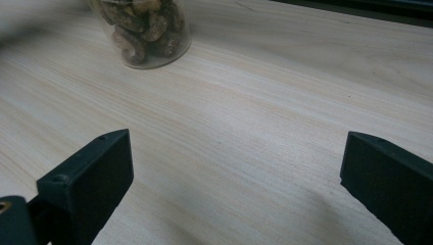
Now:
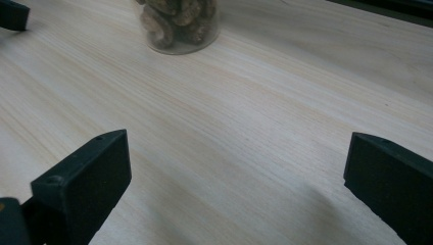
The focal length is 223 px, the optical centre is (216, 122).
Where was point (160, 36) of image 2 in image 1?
[133, 52]
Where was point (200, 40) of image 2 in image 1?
[171, 53]
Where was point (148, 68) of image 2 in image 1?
[123, 85]
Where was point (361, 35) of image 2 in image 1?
[323, 33]
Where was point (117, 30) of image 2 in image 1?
[93, 50]
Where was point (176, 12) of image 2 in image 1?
[143, 29]
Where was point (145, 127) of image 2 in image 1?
hidden
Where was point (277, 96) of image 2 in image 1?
[246, 98]
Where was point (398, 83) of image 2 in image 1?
[359, 75]
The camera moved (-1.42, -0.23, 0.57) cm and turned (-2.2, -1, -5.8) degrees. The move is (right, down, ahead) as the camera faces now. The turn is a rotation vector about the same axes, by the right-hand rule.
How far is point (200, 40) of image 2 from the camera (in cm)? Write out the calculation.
Same point in image 1: (171, 53)
Lens distortion: small
With the camera's turn undone = (171, 53) rotated by (2.2, 1, 5.8) degrees = (182, 40)
Parallax in x = 182 - 200 = -18 px
Pixels from centre = 182 - 216 = -34 px
Depth = (focal length × move right - pixels from centre × move ahead) / parallax = (223 × (-1.42) - (-34) × 0.57) / (-18) = (-316.66 - (-19.38)) / (-18) = -297.28 / (-18) = 16.5 cm
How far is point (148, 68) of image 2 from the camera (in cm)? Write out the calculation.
Same point in image 1: (123, 85)
Lens distortion: small
With the camera's turn undone = (123, 85) rotated by (2.2, 1, 5.8) degrees = (131, 67)
Parallax in x = 131 - 148 = -17 px
Pixels from centre = 131 - 216 = -85 px
Depth = (focal length × move right - pixels from centre × move ahead) / parallax = (223 × (-1.42) - (-85) × 0.57) / (-17) = (-316.66 - (-48.45)) / (-17) = -268.21 / (-17) = 15.8 cm
